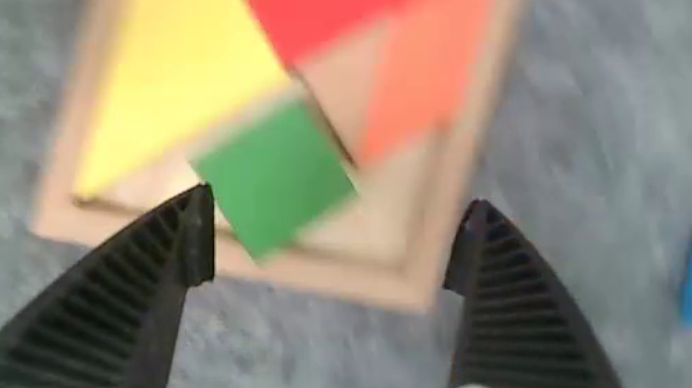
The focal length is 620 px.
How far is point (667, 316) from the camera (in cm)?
20.0
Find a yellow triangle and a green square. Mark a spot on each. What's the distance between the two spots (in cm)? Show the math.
Yellow triangle: pixel (191, 58), depth ≈ 17.3 cm
Green square: pixel (274, 176), depth ≈ 18.1 cm
Difference in the image plane ≈ 4.1 cm
Depth difference = 18.1 - 17.3 = 0.8 cm
Total distance = √(difference in the image plane² + depth difference²) = √(4.1² + 0.8²) = 4.2 cm
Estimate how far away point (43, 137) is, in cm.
17.6
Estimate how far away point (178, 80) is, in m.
0.174
